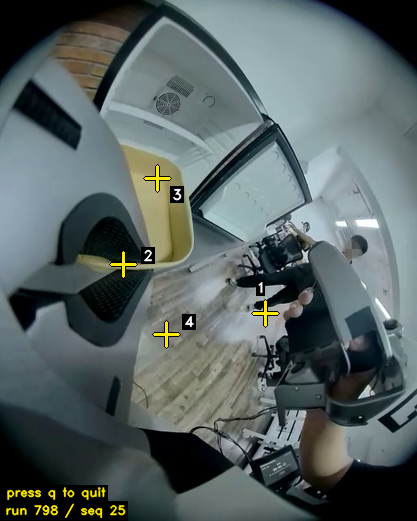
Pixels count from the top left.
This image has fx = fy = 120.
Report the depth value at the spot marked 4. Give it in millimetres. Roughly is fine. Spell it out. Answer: nine hundred seventy-four millimetres
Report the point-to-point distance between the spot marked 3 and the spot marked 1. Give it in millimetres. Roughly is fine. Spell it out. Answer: two thousand seven hundred forty-three millimetres
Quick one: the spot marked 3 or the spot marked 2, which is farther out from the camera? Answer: the spot marked 3
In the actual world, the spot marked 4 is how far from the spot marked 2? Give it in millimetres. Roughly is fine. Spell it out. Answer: one thousand one hundred thirty-two millimetres
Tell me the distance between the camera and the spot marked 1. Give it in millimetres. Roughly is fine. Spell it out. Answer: two thousand two hundred ninety-three millimetres
